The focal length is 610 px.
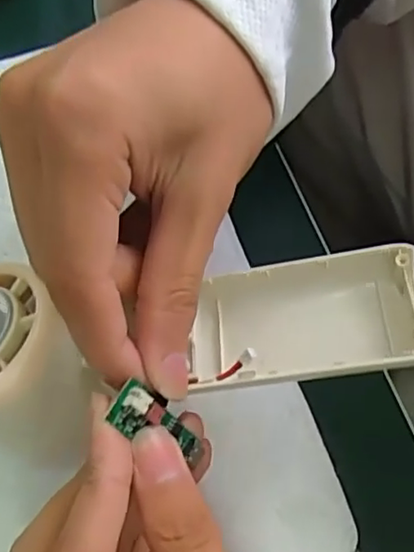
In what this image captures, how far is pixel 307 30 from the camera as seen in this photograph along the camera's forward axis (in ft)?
0.68

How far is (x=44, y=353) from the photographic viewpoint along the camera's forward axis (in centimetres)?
19.2

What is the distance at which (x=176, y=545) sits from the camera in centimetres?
16.1

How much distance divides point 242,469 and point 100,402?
8.9 centimetres

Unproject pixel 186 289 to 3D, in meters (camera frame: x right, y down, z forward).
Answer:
(-0.006, 0.005, 0.182)

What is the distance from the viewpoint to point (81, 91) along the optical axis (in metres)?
0.16

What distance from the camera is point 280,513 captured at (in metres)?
0.24

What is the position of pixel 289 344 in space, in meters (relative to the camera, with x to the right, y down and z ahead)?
(0.027, 0.023, 0.198)

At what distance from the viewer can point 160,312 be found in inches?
7.09

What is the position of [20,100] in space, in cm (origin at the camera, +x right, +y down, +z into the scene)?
(-5.1, -4.7, 17.2)

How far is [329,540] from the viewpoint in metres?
0.24

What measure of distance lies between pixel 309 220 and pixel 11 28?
19.6 cm

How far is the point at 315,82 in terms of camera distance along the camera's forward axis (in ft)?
0.72

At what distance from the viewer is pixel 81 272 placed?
0.535 ft
